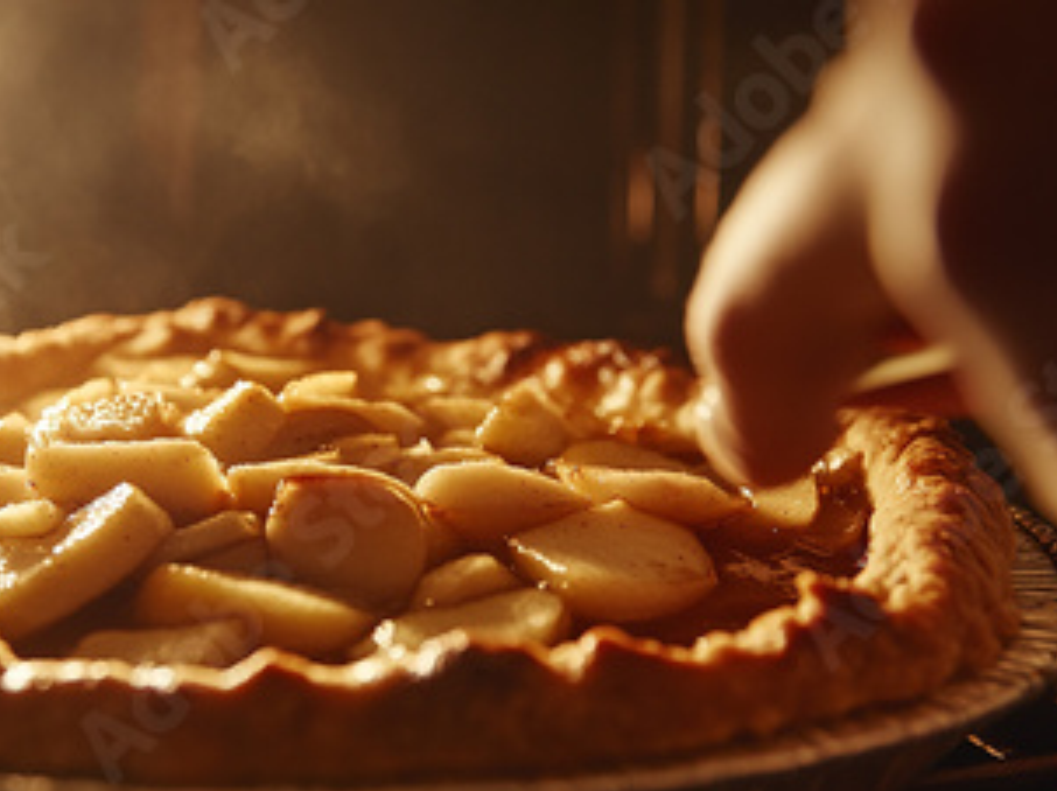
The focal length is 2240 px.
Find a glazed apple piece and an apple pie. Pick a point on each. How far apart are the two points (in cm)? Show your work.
Glazed apple piece: at (250, 607), depth ≈ 36.2 cm
Apple pie: at (267, 551), depth ≈ 38.7 cm
Gap across the image ≈ 0.9 cm
Depth gap = 38.7 - 36.2 = 2.5 cm
Total distance = √(gap across the image² + depth gap²) = √(0.9² + 2.5²) = 2.7 cm
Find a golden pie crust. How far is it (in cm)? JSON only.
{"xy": [267, 698], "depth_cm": 32.0}
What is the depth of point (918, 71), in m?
0.274
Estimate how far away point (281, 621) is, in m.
0.359
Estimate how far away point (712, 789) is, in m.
0.311
